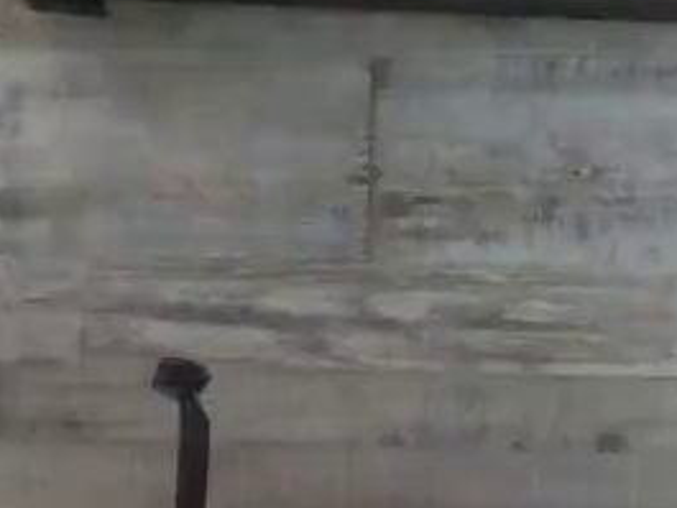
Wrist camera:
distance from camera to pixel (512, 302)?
96.1 cm
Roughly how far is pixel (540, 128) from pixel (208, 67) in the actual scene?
21.6 cm
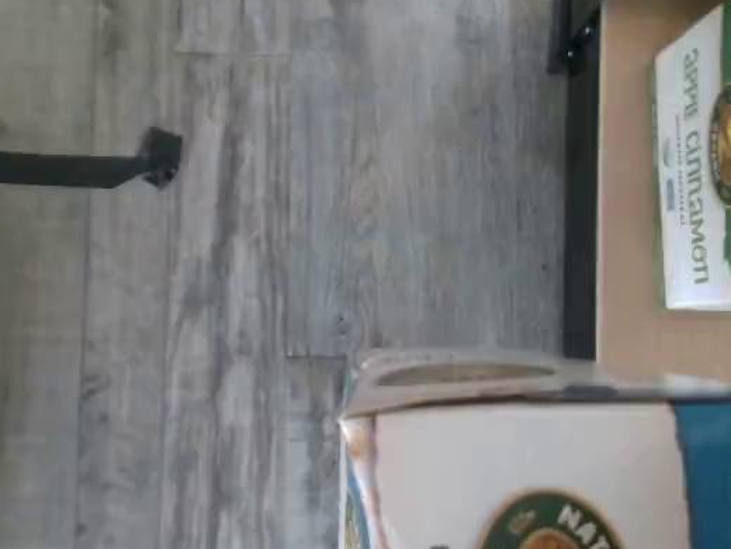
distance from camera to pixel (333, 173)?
50.1 cm
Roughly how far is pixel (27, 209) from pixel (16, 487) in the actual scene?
15.9 cm
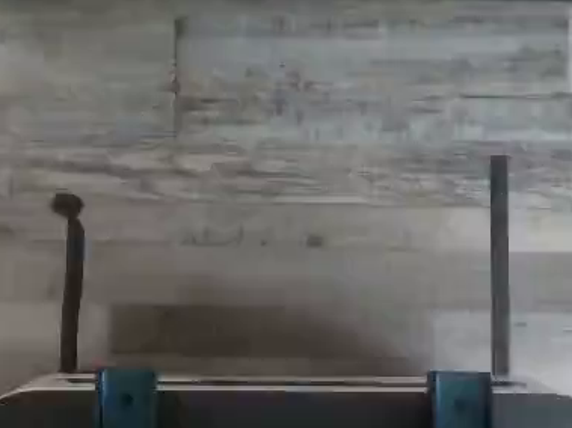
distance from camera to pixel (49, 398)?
65.1 cm
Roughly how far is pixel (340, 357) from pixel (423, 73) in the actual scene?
32.1 cm
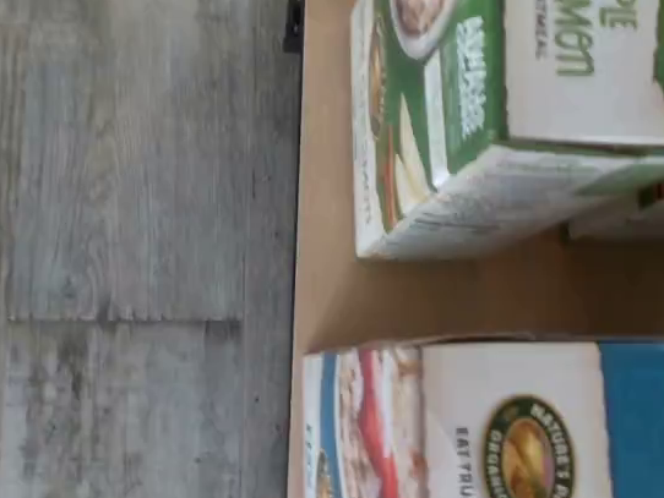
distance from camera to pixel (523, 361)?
16.5 cm
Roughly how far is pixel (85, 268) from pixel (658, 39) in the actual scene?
34.4 cm
